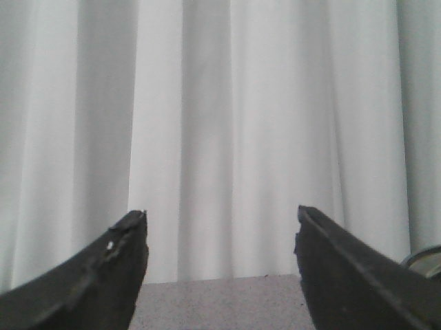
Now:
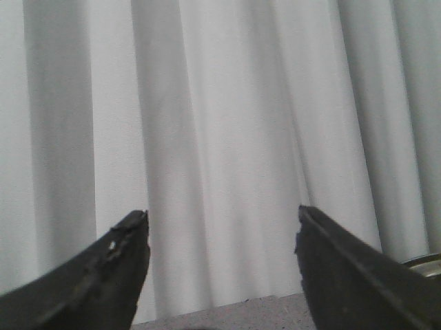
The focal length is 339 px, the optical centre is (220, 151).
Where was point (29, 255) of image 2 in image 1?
[65, 205]
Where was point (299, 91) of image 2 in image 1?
[343, 73]
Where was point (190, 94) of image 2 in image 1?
[231, 66]
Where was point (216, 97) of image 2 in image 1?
[257, 71]
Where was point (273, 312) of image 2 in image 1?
[293, 289]
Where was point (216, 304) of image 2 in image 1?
[236, 275]
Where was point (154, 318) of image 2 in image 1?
[175, 280]
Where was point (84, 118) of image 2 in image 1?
[127, 80]
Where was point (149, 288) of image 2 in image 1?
[173, 250]
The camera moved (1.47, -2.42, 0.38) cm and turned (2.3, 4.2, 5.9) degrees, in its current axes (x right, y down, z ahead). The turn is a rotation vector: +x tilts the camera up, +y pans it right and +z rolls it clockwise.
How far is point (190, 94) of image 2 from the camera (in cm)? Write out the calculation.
Match in image 1: (231, 66)
Lens distortion: small
Without the rotation = (231, 66) rotated by (-2.3, -4.2, -5.9) degrees = (198, 81)
Disparity in y = 81 - 94 = -13 px
Pixels from centre = 81 - 151 = -70 px
Depth = (focal length * move down - pixels from centre * move ahead) / disparity = (339 * (-2.42) - (-70) * 0.38) / (-13) = (-820.38 - (-26.6)) / (-13) = -793.78 / (-13) = 61.1 cm
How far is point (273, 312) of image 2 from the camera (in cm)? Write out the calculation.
Match in image 1: (293, 289)
Lens distortion: small
Without the rotation = (293, 289) rotated by (-2.3, -4.2, -5.9) degrees = (283, 296)
Disparity in y = 296 - 312 = -16 px
Pixels from centre = 296 - 151 = 145 px
Depth = (focal length * move down - pixels from centre * move ahead) / disparity = (339 * (-2.42) - 145 * 0.38) / (-16) = (-820.38 - 55.1) / (-16) = -875.48 / (-16) = 54.7 cm
